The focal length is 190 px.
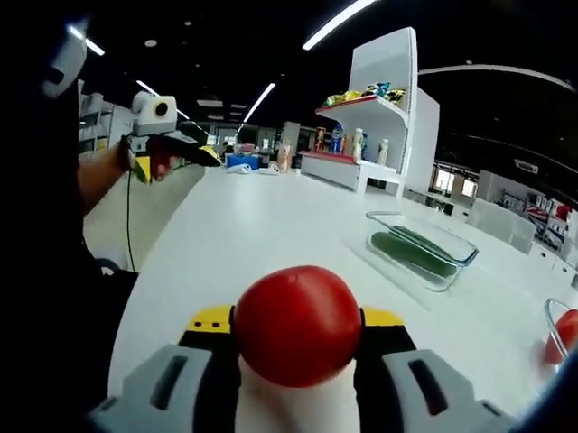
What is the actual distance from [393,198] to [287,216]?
0.761 metres

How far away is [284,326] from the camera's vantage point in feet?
0.231

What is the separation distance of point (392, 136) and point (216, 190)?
1094 millimetres

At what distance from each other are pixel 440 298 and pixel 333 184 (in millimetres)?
948

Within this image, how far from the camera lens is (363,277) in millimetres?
244

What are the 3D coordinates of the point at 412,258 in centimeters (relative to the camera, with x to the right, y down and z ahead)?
(17.4, 6.4, 25.4)

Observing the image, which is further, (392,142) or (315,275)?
(392,142)

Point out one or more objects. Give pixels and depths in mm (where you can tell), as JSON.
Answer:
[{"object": "tomato", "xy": [296, 323], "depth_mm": 71}, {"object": "cucumber container", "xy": [422, 248], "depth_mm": 233}, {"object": "bowl", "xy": [562, 336]}]

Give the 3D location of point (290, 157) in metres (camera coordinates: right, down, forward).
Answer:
(-0.072, -0.437, 1.344)

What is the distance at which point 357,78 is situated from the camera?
1306mm

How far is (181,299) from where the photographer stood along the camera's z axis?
148 mm

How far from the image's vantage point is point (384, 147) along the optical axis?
3.516ft

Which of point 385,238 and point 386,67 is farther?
point 386,67

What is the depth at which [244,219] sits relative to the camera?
38.0cm

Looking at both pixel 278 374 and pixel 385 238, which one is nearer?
pixel 278 374

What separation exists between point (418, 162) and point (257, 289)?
3478mm

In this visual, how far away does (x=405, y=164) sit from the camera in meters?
1.050

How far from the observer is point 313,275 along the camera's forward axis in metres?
0.090
